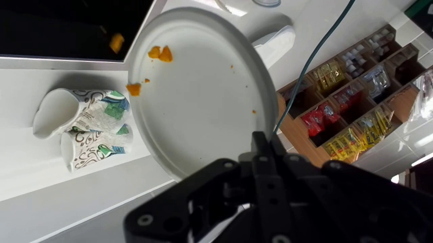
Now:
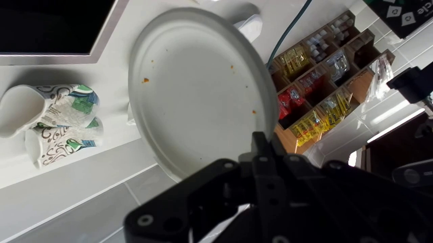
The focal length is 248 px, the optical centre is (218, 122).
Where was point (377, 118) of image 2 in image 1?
[422, 140]
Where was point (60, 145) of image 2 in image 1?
[92, 150]
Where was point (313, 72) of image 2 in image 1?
[349, 87]
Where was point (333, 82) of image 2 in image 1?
[371, 98]
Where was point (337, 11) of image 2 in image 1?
[376, 26]
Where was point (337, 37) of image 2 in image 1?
[376, 52]
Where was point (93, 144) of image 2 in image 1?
[123, 151]
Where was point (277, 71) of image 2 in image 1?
[309, 86]
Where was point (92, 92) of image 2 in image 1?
[124, 99]
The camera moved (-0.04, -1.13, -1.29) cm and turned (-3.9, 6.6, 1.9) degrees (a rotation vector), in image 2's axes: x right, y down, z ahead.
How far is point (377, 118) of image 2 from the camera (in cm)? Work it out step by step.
Match in image 1: (422, 140)
Lens distortion: small
Corrected for the turn = (422, 140) rotated by (3.9, -6.6, -1.9) degrees = (378, 117)
Disparity in x = 378 - 377 = 1 px, too small to triangulate
Depth by eye: about 166.0 cm
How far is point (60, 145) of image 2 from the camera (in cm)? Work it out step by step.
Match in image 1: (92, 150)
Lens distortion: small
Corrected for the turn = (92, 150) rotated by (3.9, -6.6, -1.9) degrees = (55, 139)
Disparity in y = 139 - 145 = -6 px, too small to triangulate
Depth by eye: about 44.4 cm
